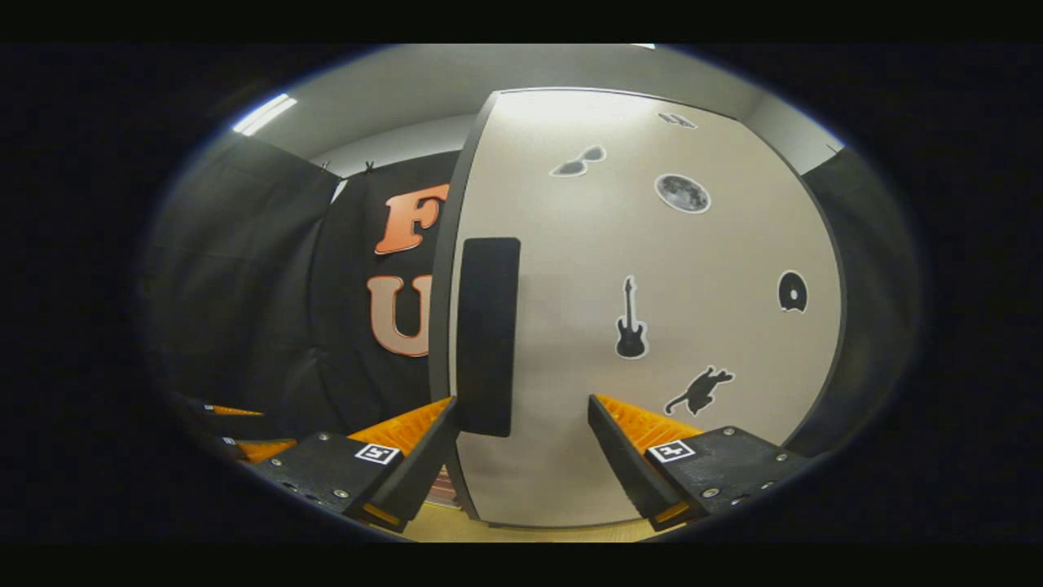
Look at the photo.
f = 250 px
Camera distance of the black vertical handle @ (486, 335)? 14.6 centimeters
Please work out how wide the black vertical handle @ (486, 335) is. 3.6 centimeters
